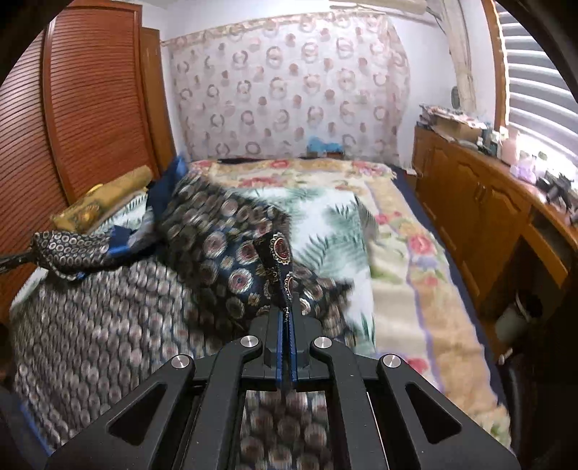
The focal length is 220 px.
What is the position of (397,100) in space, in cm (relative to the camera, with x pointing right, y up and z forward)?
(99.0, 121.1, 147.8)

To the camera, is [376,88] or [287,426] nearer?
[287,426]

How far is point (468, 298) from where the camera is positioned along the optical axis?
44.2 centimetres

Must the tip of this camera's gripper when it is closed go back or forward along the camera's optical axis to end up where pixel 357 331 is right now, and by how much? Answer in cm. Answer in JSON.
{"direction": "forward", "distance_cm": 3.9}

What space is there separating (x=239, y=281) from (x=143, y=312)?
0.428 ft

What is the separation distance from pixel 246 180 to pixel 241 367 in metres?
1.21

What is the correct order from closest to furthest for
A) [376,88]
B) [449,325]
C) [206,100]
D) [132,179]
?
1. [449,325]
2. [132,179]
3. [376,88]
4. [206,100]

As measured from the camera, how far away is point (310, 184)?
3.585ft

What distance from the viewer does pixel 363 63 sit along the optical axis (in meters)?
1.35

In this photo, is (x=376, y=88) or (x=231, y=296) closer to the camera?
(x=231, y=296)

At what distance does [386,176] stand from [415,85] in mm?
1189

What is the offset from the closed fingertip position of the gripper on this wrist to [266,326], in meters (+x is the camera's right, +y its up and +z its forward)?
(-0.008, 0.000, -0.041)

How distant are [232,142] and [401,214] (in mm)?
1758

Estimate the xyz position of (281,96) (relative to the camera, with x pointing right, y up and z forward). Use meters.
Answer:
(-0.017, 1.270, 1.684)

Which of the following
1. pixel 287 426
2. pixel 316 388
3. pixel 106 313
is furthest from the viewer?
pixel 106 313

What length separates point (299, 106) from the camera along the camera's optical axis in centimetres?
172.0

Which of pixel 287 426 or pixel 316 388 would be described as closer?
pixel 316 388

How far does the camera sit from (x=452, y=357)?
0.32m

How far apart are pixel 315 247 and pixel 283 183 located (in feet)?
2.96

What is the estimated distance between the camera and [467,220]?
0.96 m

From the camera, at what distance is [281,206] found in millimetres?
351

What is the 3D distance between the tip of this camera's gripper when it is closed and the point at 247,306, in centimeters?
2.5

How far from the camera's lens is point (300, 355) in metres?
0.07

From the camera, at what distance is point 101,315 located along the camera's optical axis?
0.18 meters

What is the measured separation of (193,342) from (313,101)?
202.3cm

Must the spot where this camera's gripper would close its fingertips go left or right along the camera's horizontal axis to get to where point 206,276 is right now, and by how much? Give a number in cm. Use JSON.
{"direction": "left", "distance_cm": 5.9}

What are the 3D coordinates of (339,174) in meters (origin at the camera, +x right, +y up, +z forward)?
(0.312, 0.365, 1.180)
